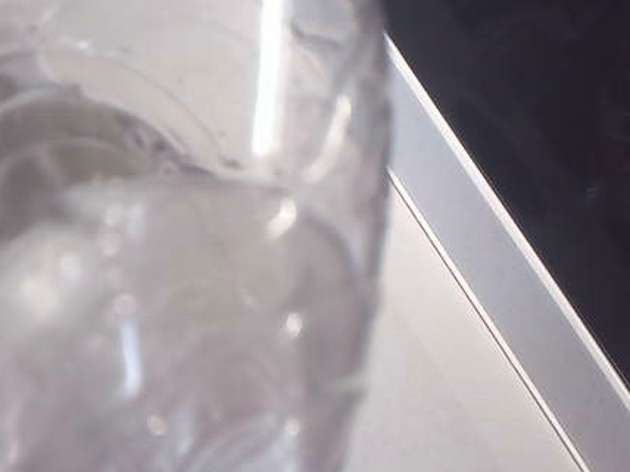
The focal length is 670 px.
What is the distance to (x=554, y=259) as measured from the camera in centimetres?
51.2

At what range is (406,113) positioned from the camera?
1.685ft

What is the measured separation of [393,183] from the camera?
1.735 ft

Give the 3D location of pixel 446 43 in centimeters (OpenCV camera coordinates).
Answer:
(9.9, -14.6, 51.1)

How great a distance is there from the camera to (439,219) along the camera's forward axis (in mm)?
520

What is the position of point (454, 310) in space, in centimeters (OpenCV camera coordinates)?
(9.8, 5.3, 48.4)

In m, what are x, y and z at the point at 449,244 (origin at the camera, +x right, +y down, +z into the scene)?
(0.103, 0.007, 0.521)

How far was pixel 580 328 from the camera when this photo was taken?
0.50 metres

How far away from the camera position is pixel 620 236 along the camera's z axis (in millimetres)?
489

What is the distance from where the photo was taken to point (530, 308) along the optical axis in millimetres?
505

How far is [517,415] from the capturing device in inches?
18.54

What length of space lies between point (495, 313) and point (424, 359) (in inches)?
5.17

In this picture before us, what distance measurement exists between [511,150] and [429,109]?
2.68 inches

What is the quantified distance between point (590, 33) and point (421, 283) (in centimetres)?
20.6

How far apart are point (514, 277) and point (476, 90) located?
142mm

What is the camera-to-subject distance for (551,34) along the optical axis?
48.0 centimetres

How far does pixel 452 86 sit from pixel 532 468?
275 millimetres

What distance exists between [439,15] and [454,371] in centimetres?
26.4
